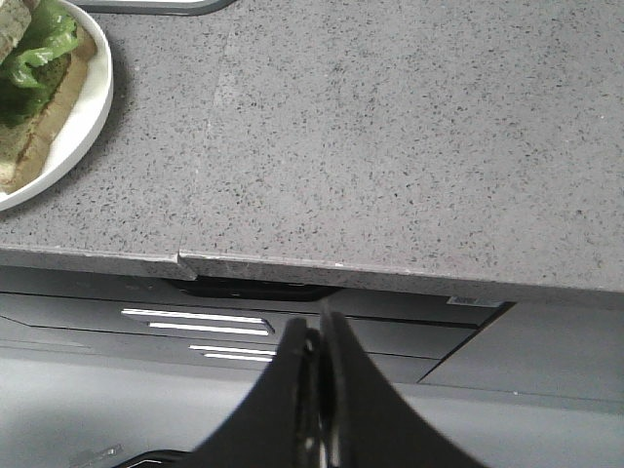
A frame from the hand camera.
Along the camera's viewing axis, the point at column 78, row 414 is 40.4 inches out.
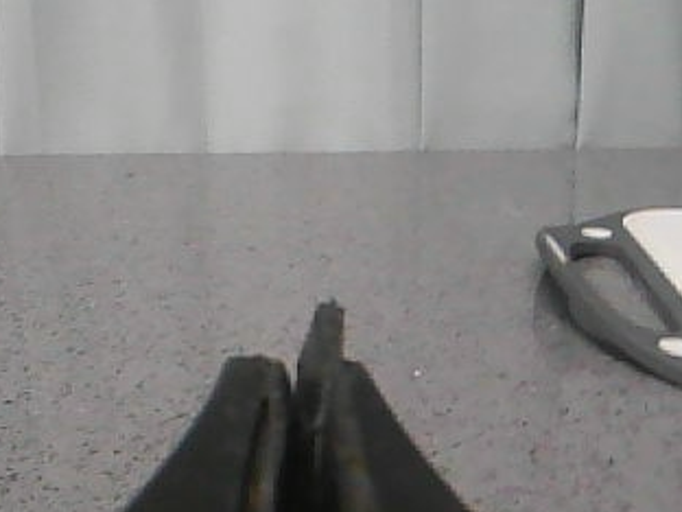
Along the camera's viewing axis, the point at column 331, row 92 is 30.3 inches out.
